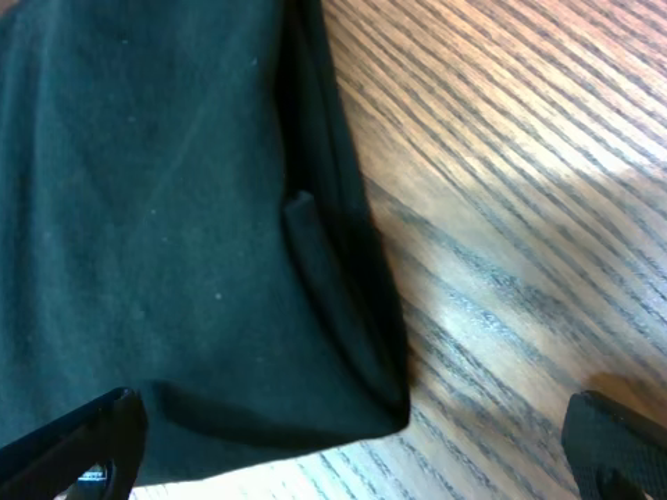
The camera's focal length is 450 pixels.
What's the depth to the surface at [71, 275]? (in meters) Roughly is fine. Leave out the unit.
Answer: 0.16
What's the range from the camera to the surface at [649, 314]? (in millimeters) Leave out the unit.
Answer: 103
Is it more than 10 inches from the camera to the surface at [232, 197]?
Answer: No
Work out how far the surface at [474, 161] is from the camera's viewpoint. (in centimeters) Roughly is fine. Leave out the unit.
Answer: 13
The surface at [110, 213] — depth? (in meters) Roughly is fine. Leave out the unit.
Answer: 0.15
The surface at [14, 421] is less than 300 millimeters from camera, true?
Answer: Yes
